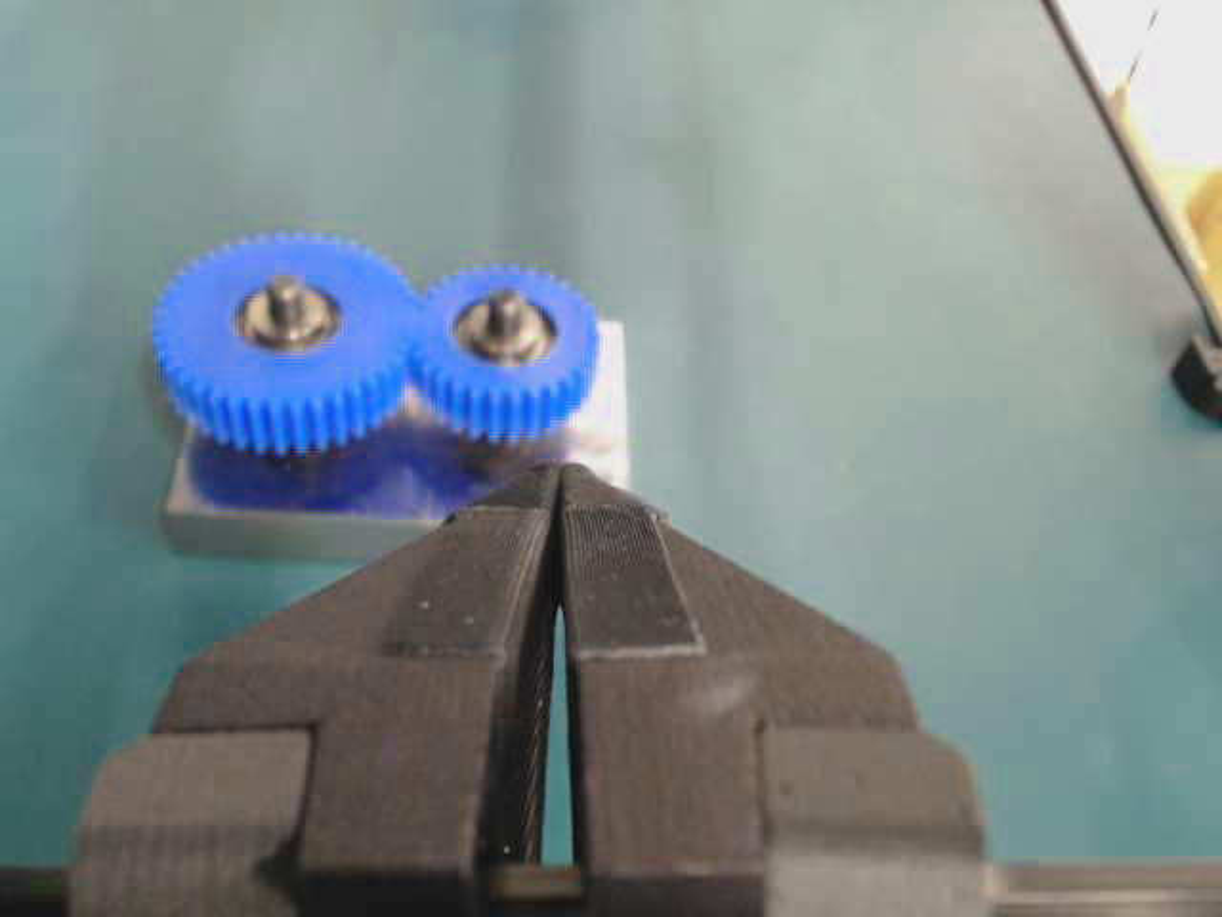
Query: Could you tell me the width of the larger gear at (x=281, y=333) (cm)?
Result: I'd estimate 7.8 centimeters.
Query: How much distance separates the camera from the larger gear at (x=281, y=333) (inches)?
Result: Close to 15.3 inches.
